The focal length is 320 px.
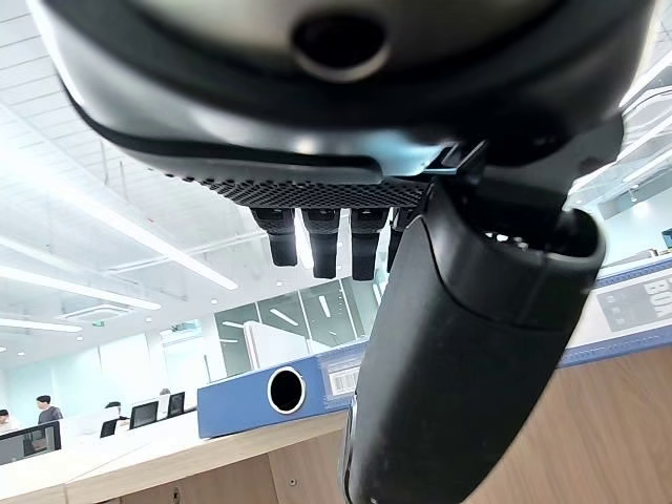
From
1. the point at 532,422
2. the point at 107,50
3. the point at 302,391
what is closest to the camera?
the point at 107,50

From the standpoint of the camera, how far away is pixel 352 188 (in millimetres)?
84

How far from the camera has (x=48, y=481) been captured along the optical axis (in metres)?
0.23

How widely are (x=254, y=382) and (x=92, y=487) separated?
0.410 ft

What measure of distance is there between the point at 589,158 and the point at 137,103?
0.236 ft

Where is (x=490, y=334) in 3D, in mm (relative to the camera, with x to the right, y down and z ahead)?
(23, 12, 53)

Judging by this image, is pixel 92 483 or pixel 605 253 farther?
pixel 92 483

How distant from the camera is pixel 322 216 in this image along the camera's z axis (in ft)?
0.44

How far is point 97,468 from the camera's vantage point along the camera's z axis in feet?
0.78

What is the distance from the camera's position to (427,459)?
6.4 cm

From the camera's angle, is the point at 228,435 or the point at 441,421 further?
the point at 228,435

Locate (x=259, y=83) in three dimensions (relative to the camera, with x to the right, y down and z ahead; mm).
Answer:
(-13, -25, 44)

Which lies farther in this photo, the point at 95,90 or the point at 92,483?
the point at 92,483

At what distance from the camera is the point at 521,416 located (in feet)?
0.19

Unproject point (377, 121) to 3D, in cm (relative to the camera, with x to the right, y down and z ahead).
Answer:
(0.4, -2.2, 4.9)

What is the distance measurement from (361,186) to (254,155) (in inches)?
1.30

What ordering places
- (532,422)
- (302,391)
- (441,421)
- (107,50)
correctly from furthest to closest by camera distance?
1. (532,422)
2. (302,391)
3. (441,421)
4. (107,50)

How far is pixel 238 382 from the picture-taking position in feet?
0.75

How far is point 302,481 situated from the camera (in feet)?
1.73

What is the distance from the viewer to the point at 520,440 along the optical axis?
0.52 meters

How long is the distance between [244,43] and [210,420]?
254 mm

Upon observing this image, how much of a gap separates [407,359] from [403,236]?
0.03 m

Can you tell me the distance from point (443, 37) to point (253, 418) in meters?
0.24
